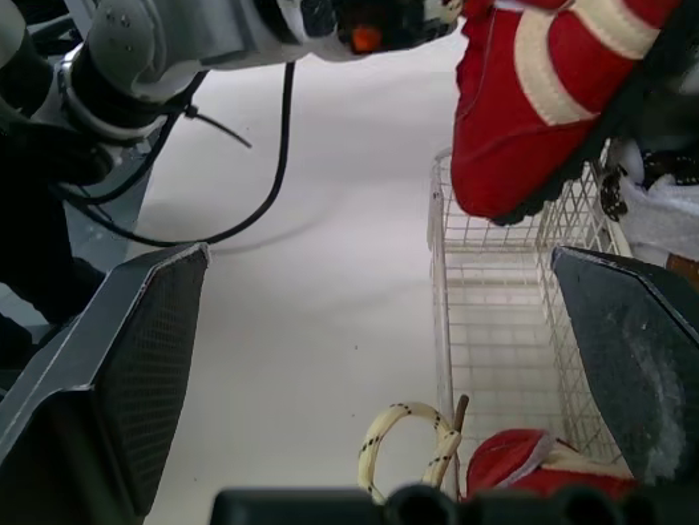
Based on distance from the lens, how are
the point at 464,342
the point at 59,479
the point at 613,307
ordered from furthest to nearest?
1. the point at 464,342
2. the point at 613,307
3. the point at 59,479

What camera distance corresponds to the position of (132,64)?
251 mm

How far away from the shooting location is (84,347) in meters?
0.062

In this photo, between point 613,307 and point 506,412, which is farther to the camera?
point 506,412

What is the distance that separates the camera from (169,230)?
37.0 centimetres

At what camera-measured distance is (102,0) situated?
0.785 ft

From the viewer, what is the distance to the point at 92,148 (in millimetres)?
316

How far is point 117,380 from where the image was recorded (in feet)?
0.206

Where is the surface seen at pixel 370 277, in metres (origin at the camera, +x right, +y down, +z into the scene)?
(0.012, 0.009, 0.332)

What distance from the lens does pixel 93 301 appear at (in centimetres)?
7.0

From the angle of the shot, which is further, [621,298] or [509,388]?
[509,388]

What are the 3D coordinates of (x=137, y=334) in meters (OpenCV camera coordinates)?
(-0.028, 0.009, 0.068)

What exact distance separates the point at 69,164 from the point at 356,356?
8.37 inches

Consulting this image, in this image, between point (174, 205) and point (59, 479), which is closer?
point (59, 479)

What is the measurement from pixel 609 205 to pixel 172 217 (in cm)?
28.9

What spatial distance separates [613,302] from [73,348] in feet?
0.257

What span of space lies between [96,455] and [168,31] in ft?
0.725

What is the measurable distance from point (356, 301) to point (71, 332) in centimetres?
26.1

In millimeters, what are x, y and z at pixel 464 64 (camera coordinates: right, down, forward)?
(41, -72, 185)

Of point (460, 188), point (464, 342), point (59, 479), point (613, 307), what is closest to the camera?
point (59, 479)

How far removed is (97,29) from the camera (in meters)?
0.251

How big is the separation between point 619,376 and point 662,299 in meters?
0.015

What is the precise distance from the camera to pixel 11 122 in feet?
0.942
